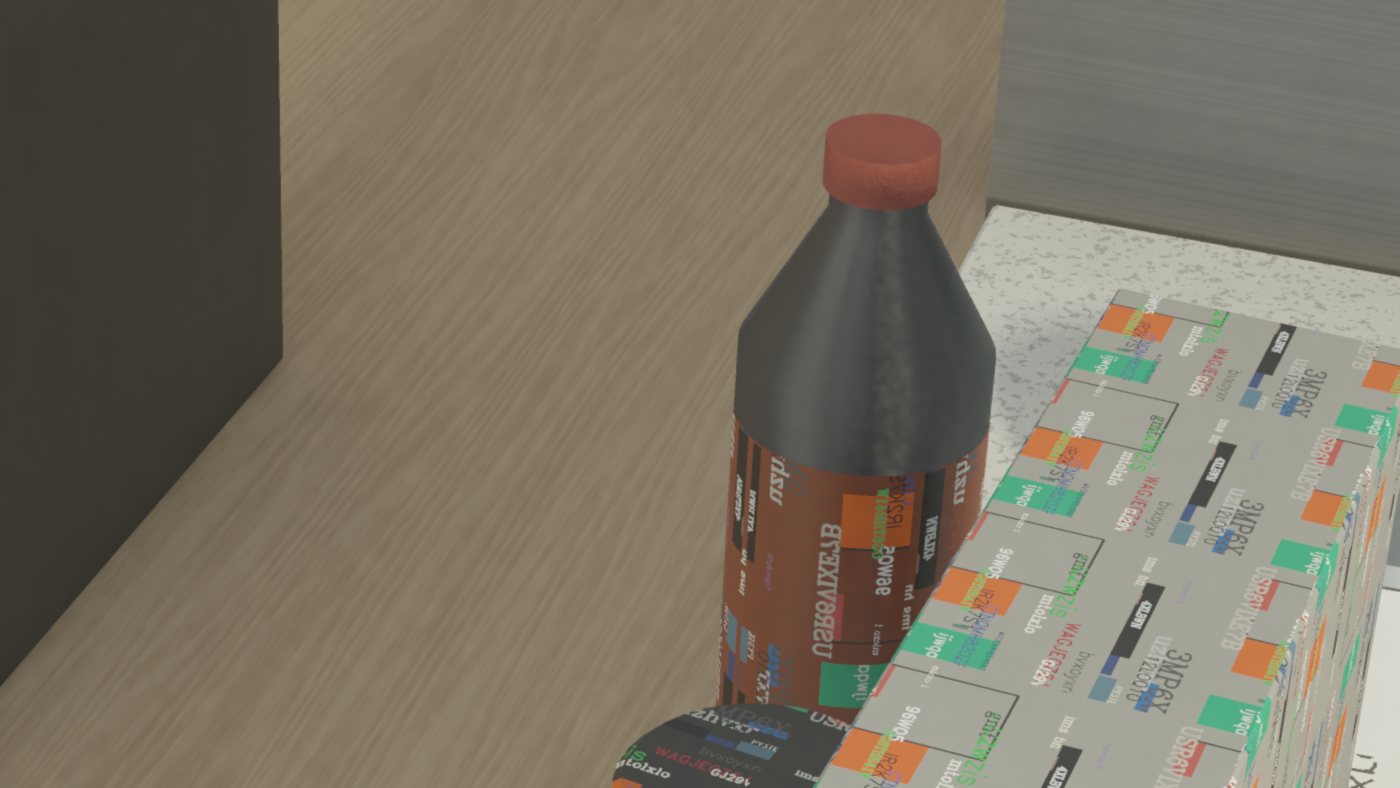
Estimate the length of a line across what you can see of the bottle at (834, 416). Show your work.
Physical size ≈ 6.8 cm
Edges: (733, 410), (989, 427)
Size in the image = √((989 - 733)² + (427 - 410)²) = 257 px
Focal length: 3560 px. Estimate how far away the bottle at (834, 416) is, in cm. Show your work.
Distance from the camera = focal length · physical size / size in the image = 3560 · 6.8 / 257 = 94.2 cm
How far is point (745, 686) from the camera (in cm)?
97.6
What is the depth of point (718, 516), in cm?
252.5
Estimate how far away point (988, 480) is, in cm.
115.9
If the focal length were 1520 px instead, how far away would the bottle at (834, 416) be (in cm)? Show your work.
Distance from the camera = focal length · physical size / size in the image = 1520 · 6.8 / 257 = 40.2 cm
